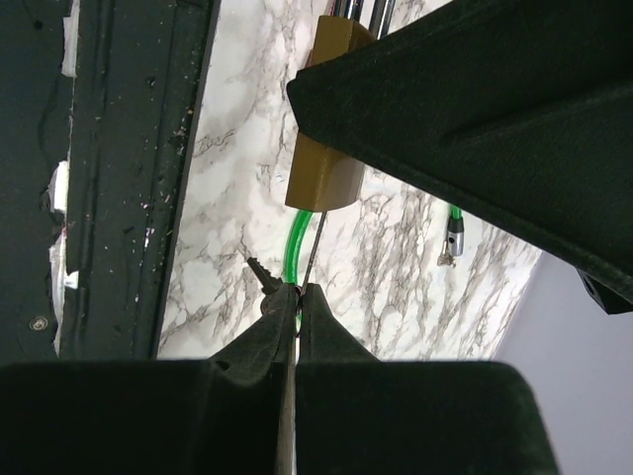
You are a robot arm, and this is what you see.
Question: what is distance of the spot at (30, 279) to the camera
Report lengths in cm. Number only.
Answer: 29.4

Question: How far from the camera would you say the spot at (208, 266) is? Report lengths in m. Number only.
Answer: 0.374

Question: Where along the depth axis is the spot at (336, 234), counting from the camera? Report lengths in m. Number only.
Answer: 0.448

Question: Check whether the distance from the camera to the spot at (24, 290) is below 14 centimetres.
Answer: no

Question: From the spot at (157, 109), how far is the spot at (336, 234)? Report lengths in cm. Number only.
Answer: 22.8

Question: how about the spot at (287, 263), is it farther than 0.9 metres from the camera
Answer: no

